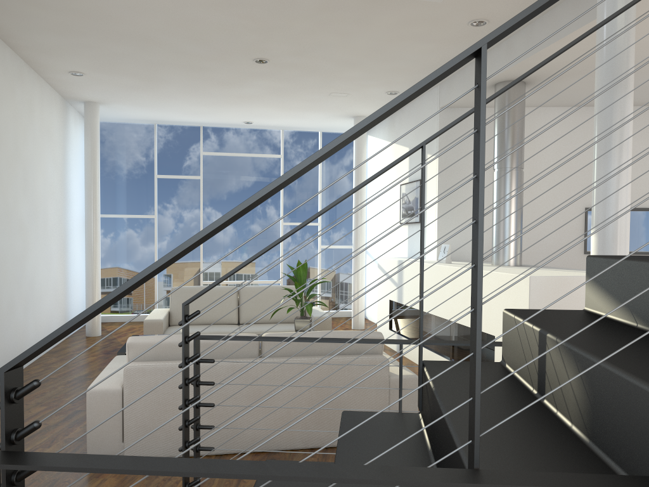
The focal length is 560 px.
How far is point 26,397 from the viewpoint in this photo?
3.62m

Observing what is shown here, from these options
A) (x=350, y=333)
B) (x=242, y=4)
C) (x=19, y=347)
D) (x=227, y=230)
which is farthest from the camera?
(x=227, y=230)

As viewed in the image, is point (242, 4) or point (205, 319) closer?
point (242, 4)

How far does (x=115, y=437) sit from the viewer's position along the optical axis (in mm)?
2602

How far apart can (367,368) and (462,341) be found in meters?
1.04

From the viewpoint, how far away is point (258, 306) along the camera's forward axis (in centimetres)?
535

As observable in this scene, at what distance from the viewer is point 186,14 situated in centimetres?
344

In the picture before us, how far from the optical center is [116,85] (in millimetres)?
5104

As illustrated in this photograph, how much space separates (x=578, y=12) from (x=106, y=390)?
10.3 ft

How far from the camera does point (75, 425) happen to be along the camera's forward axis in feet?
10.1

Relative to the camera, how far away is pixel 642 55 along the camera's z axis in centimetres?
352

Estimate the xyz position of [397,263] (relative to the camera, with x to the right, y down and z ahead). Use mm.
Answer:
(669, 48, 5136)

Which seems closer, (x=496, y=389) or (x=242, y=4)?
(x=496, y=389)

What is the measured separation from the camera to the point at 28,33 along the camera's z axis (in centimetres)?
379

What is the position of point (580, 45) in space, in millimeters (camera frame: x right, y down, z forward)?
(1532, -1268, 3357)

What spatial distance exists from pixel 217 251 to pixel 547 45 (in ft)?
15.5

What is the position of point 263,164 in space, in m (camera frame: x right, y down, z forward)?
(-0.77, -1.19, 7.15)

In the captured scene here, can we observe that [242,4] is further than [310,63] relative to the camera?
No

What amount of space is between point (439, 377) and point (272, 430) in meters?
1.42

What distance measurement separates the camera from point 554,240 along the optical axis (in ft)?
16.2

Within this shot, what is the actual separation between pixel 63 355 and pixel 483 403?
449cm

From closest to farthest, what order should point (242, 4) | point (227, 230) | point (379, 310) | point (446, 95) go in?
point (242, 4) → point (446, 95) → point (379, 310) → point (227, 230)

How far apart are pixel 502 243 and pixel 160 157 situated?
14.6 ft
